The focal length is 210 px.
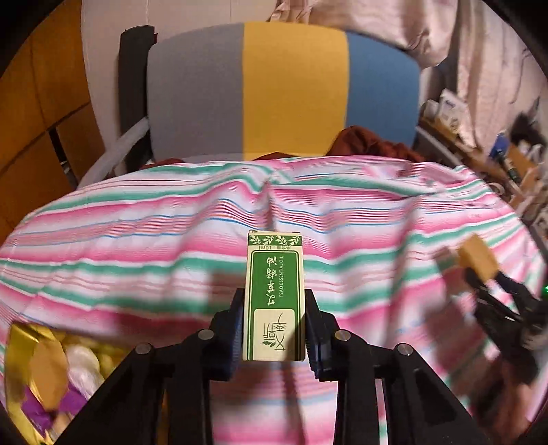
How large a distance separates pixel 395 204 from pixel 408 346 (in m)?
0.272

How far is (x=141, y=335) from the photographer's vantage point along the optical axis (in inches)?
5.94

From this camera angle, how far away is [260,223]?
0.242m

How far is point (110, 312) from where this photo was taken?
160mm

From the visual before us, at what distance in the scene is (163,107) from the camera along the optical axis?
23.06 inches

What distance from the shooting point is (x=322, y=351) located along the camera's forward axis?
0.068 metres

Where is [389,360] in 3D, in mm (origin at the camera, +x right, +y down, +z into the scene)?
(45, 46, 61)

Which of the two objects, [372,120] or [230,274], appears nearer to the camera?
[230,274]

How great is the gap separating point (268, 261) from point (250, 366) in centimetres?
9.7

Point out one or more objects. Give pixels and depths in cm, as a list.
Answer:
- green-and-cream cardboard essential-oil box [274, 298]: 10.3 cm

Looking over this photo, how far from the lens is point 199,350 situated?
0.064 metres

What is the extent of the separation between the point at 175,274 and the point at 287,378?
0.139m

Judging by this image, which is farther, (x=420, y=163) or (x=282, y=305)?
(x=420, y=163)

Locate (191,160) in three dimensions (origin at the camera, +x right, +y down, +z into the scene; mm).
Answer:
(-308, -303, 727)

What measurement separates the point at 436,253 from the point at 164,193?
15.85 inches

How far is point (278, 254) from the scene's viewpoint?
4.54 inches

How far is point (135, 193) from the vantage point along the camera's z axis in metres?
0.272
